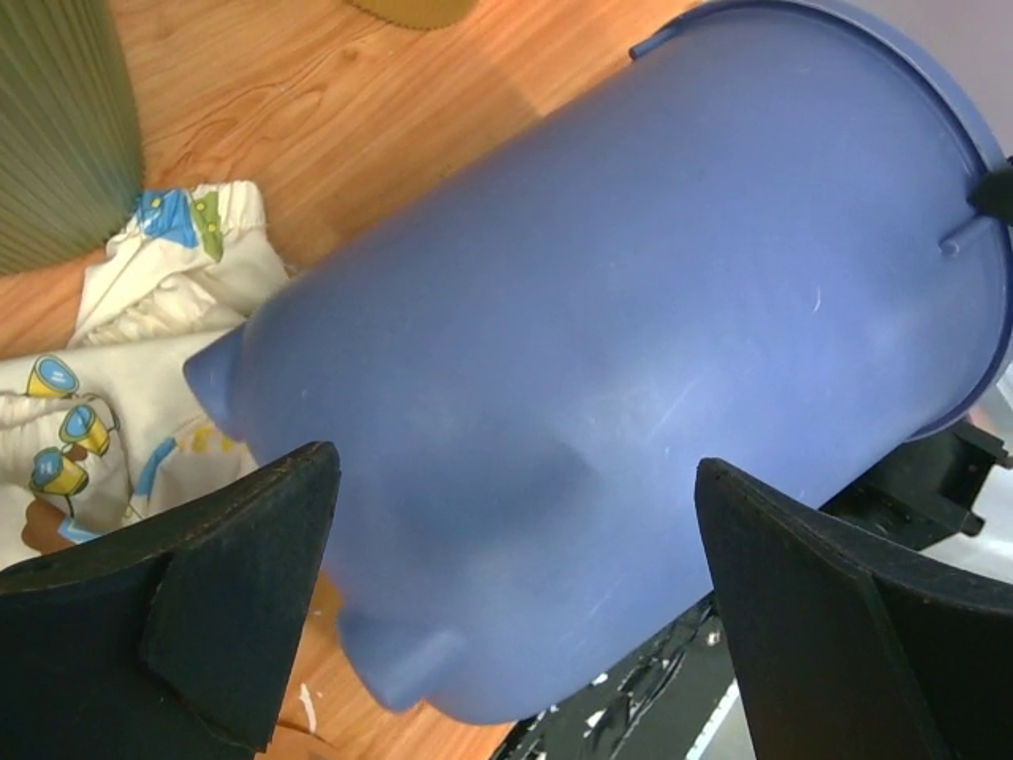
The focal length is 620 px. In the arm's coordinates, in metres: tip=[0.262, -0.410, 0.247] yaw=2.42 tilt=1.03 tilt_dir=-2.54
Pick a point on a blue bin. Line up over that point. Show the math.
Blue bin: at (633, 364)
Spot straight below the gripper: (474, 459)
Offset right in the picture ≈ 0.044 m
Offset up in the picture ≈ 0.029 m
Picture right, in the arm's axes = (cos(yaw), sin(yaw)) = (cos(2.42), sin(2.42)) = (-0.751, 0.661)
Picture up, in the arm's axes = (-sin(yaw), cos(yaw)) = (-0.661, -0.751)
Move = offset right × picture right + offset up × picture up = 0.044 × (-0.751, 0.661) + 0.029 × (-0.661, -0.751) = (-0.052, 0.007) m
Target = tip + move = (0.262, -0.410) + (-0.052, 0.007) = (0.210, -0.403) m
Distance to move = √((-0.052)² + 0.007²) = 0.052 m
Lined up before moving (within 0.02 m)? 0.052 ≥ 0.02, so no
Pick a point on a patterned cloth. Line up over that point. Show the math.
Patterned cloth: at (111, 382)
Spot straight below the gripper: (474, 459)
Offset right in the picture ≈ -0.123 m
Offset up in the picture ≈ 0.029 m
Picture right, in the arm's axes = (cos(yaw), sin(yaw)) = (cos(2.42), sin(2.42)) = (-0.751, 0.661)
Picture up, in the arm's axes = (-sin(yaw), cos(yaw)) = (-0.661, -0.751)
Move = offset right × picture right + offset up × picture up = -0.123 × (-0.751, 0.661) + 0.029 × (-0.661, -0.751) = (0.073, -0.103) m
Target = tip + move = (0.262, -0.410) + (0.073, -0.103) = (0.335, -0.513) m
Distance to move = √(0.073² + (-0.103)²) = 0.126 m
Lined up before moving (within 0.02 m)? 0.126 ≥ 0.02, so no
